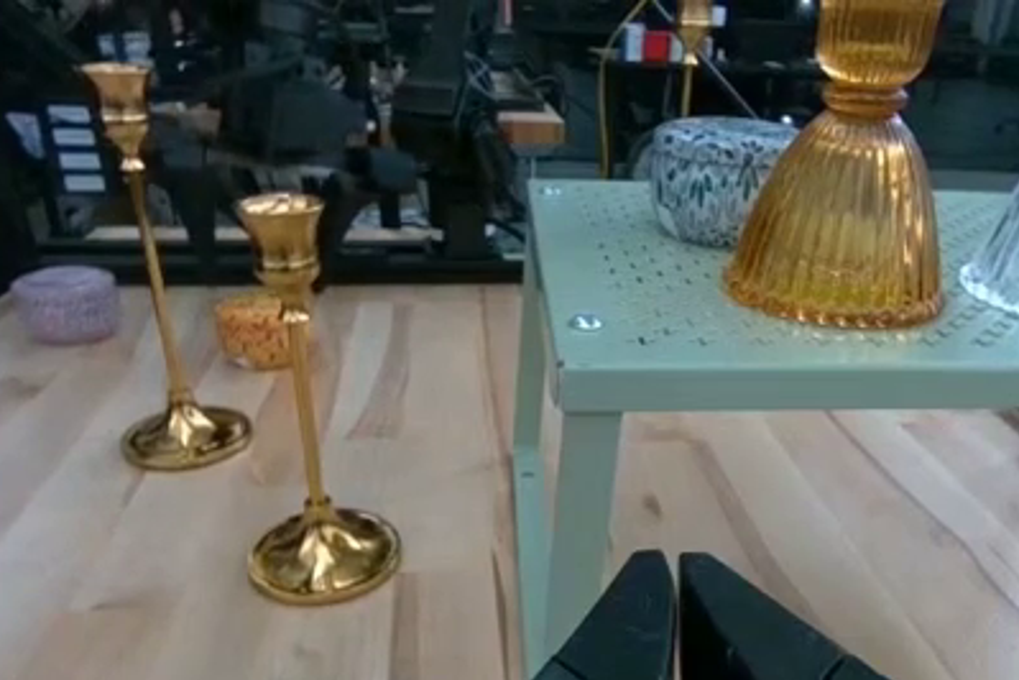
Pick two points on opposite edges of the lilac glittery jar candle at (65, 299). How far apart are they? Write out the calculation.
Real size ≈ 5.5 cm
Edge pixels: (65, 267), (65, 343)
Apparent size = 343 − 267 = 76 px
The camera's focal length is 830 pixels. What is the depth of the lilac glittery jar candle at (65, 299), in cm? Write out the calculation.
Distance from the camera = focal length × real size ÷ apparent size = 830 × 5.5 ÷ 76 = 60.1 cm
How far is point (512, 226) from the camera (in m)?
0.732
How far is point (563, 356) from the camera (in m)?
0.207
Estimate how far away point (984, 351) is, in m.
0.226
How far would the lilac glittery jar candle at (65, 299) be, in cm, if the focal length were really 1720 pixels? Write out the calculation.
Distance from the camera = focal length × real size ÷ apparent size = 1720 × 5.5 ÷ 76 = 124.5 cm
